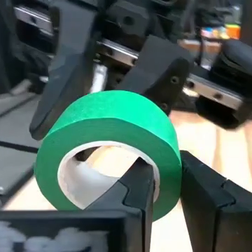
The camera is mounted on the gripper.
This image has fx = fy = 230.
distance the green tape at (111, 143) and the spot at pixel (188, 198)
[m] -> around 0.039 m
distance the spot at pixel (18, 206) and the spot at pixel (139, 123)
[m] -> around 0.333 m
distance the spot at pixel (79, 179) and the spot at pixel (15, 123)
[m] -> around 2.470 m
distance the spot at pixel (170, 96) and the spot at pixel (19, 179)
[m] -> around 0.350 m
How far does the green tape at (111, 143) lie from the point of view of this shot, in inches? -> around 3.6 in
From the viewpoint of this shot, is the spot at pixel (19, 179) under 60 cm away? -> yes
